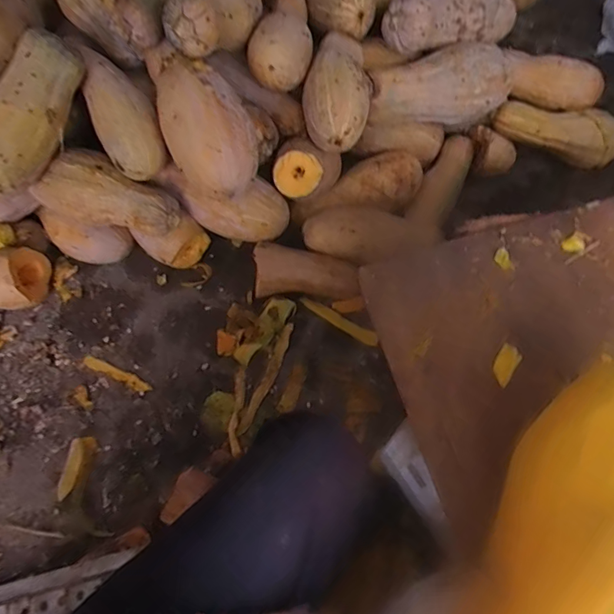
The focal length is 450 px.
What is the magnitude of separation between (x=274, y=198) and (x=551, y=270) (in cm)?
53.6

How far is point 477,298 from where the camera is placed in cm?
54.1

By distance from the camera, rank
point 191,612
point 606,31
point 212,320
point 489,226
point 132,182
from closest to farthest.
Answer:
point 191,612 → point 489,226 → point 132,182 → point 212,320 → point 606,31

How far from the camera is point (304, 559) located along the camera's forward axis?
34.5cm

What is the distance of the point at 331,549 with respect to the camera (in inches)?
28.89

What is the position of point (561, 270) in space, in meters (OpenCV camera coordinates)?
(0.311, -0.045, 0.553)

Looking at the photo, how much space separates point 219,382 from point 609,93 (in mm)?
1228

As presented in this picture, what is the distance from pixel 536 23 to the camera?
1.375 metres

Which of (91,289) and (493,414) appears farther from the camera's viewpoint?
(91,289)

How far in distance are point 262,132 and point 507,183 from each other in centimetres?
65.8

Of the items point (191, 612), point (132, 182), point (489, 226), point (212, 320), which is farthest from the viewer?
point (212, 320)

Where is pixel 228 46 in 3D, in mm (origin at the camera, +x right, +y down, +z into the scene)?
(-140, -463, 806)

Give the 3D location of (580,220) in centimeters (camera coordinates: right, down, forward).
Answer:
(35.4, -11.2, 58.7)

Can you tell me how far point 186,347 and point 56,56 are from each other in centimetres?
56.0

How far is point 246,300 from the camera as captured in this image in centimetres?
96.9

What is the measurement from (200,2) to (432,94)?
473 mm

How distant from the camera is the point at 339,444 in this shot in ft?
1.220

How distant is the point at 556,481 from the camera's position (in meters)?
0.357

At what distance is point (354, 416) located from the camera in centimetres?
84.5

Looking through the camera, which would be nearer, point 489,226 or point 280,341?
point 489,226

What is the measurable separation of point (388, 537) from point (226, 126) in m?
0.735

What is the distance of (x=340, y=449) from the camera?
0.369m
